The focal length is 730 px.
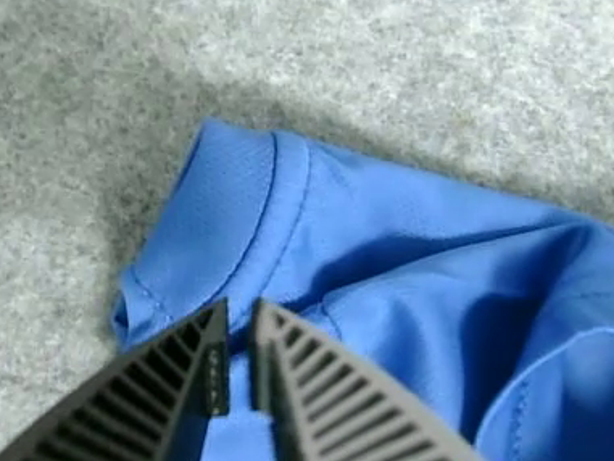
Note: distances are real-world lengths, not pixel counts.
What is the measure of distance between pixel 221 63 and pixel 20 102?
52 mm

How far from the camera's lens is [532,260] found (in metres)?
0.183

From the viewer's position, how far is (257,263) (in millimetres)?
167

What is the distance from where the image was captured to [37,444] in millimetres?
89

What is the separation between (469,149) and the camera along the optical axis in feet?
0.634

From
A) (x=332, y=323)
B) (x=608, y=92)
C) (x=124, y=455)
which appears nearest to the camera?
(x=124, y=455)

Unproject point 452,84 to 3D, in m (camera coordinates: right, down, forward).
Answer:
(0.038, -0.038, 0.194)

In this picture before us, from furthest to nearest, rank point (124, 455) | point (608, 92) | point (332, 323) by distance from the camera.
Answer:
1. point (608, 92)
2. point (332, 323)
3. point (124, 455)

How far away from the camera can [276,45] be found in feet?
0.621

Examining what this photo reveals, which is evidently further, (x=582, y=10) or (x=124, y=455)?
(x=582, y=10)

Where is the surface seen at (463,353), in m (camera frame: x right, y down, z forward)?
(0.038, 0.030, 0.179)

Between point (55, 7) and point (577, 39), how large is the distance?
0.138 meters

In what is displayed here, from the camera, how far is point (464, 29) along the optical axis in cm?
19.6

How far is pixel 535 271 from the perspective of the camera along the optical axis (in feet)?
0.599

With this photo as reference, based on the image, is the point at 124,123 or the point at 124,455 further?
the point at 124,123

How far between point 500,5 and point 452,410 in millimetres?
106

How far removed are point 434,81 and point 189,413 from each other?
0.120 meters

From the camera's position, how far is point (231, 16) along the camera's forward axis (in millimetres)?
189

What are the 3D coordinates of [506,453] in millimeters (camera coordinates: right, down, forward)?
(47, 53, 178)

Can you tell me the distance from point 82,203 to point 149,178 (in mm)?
18

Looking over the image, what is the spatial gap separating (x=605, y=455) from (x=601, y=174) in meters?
0.071

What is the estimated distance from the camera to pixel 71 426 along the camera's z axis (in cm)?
9.3

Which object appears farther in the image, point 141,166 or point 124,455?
point 141,166
